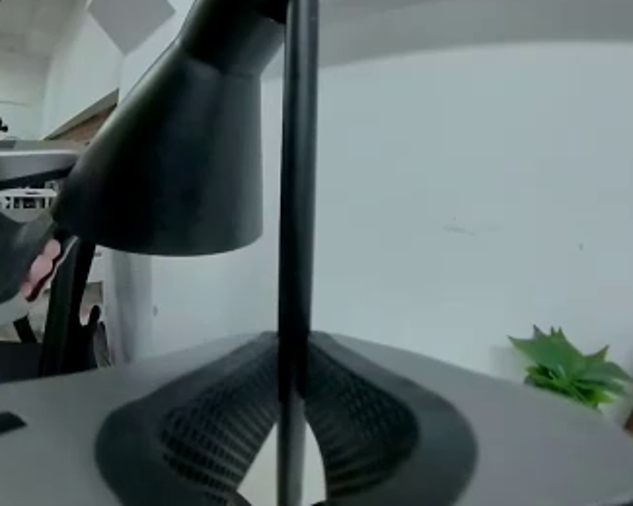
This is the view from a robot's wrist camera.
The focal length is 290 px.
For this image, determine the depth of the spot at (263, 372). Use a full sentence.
Looking through the camera, the spot at (263, 372) is about 106 mm away.
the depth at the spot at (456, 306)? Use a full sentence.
The estimated depth of the spot at (456, 306) from the camera is 450 mm.
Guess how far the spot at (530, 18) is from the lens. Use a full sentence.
The z-distance from the camera to the spot at (530, 18) is 299 mm.
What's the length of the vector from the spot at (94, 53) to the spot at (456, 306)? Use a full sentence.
distance from the spot at (94, 53) to the spot at (456, 306) is roughly 1992 mm
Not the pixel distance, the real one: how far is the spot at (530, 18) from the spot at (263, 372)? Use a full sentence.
The spot at (263, 372) lies at a distance from the spot at (530, 18) of about 544 mm.
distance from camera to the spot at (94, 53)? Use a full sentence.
Relative to the camera, the spot at (94, 53) sits at a depth of 1132 mm.
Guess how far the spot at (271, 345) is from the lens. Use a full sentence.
The camera sees the spot at (271, 345) at a depth of 109 mm.
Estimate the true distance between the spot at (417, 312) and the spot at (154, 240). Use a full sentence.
In the real scene, the spot at (417, 312) and the spot at (154, 240) are separated by 437 mm, point to point.
